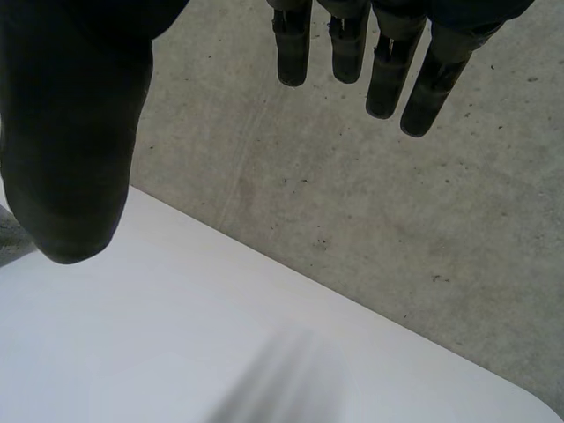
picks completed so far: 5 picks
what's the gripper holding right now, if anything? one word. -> nothing
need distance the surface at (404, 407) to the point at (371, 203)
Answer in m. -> 0.316 m
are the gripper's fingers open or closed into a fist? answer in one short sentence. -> the fingers are open and stretched out.
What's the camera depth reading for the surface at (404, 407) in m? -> 0.443 m
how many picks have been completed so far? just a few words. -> 5 picks
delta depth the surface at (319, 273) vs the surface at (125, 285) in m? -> 0.216 m
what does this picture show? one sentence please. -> dark robot hand fingers reach in from the top over a smooth white surface, with a speckled grey concrete-like surface beyond it.
